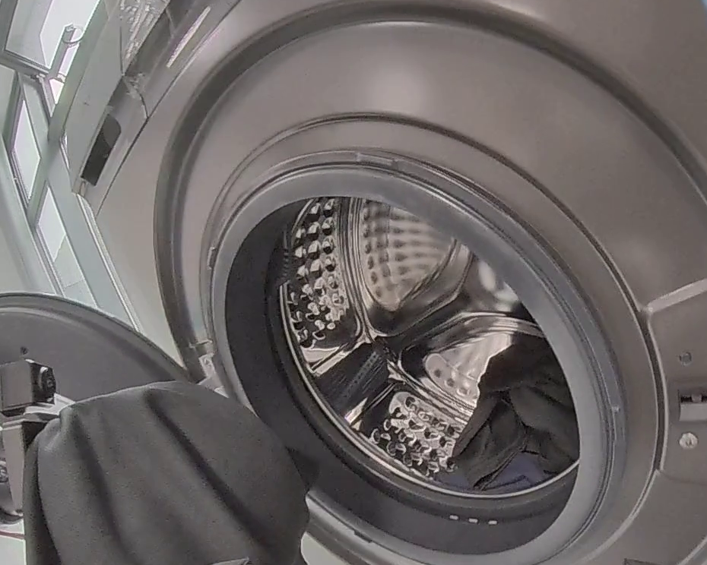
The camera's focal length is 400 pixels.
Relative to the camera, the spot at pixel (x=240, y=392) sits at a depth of 35 centimeters.
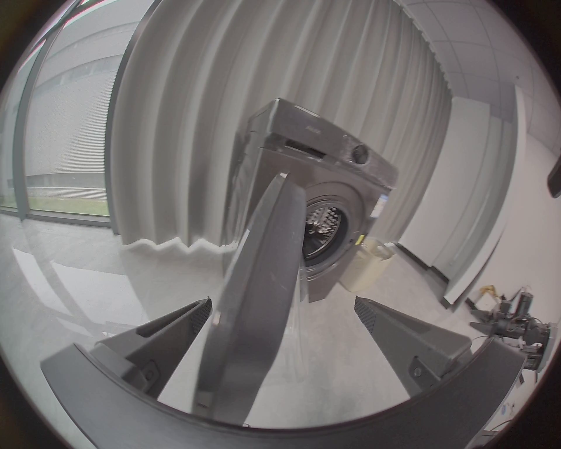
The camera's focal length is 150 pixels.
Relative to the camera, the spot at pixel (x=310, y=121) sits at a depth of 32 centimeters.
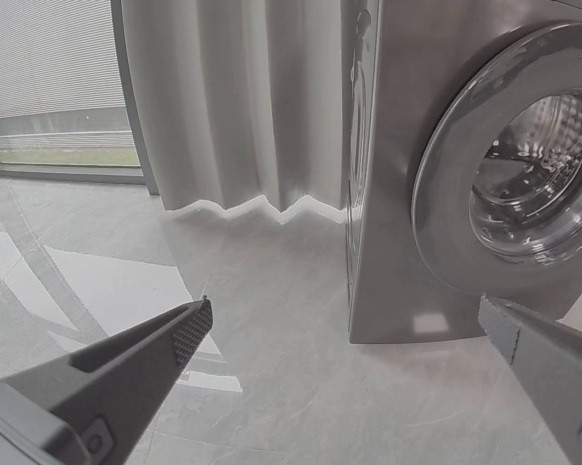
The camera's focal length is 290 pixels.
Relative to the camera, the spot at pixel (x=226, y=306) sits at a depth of 78 centimeters.
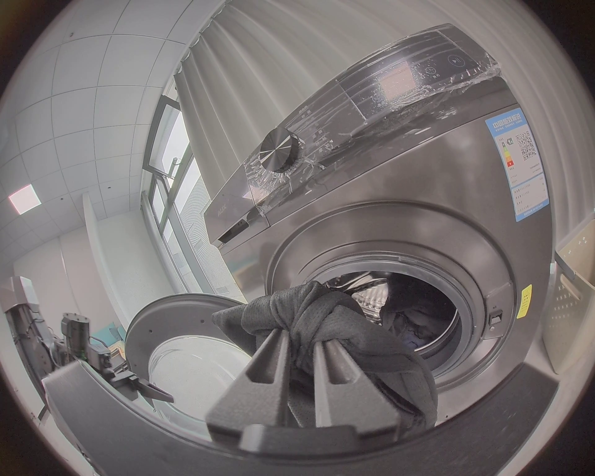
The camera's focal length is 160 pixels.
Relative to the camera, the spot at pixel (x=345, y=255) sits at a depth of 22 centimeters.
